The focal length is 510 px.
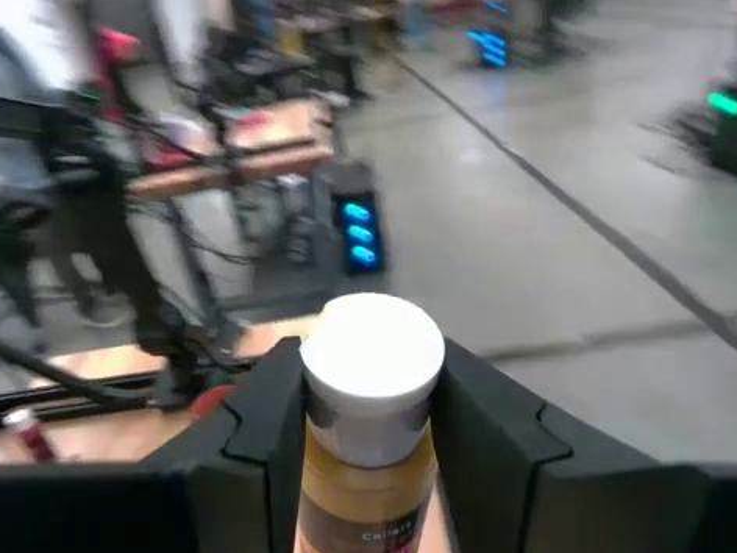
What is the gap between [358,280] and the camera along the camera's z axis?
2.687 meters

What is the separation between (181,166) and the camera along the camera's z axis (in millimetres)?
1975

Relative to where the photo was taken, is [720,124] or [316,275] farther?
[720,124]

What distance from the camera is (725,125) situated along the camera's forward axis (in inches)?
123.97

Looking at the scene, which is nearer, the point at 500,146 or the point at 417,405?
the point at 417,405

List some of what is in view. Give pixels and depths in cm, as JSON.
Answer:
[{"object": "white cap", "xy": [369, 360], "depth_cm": 9.3}]

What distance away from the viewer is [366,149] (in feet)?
15.404

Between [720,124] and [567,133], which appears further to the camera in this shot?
[567,133]

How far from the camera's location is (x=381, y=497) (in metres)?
0.100

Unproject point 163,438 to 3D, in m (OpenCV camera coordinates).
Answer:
(-0.316, 0.249, 0.753)

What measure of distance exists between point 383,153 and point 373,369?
4.546m

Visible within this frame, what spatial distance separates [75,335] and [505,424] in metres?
3.015

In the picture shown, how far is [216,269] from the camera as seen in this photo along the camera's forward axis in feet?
8.328

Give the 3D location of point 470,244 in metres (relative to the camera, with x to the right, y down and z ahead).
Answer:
(0.561, -0.180, 2.887)

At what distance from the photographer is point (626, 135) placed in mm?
3999

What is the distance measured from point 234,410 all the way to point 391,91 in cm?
650.9

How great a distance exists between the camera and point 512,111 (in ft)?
16.330

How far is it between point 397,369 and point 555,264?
267.0 centimetres
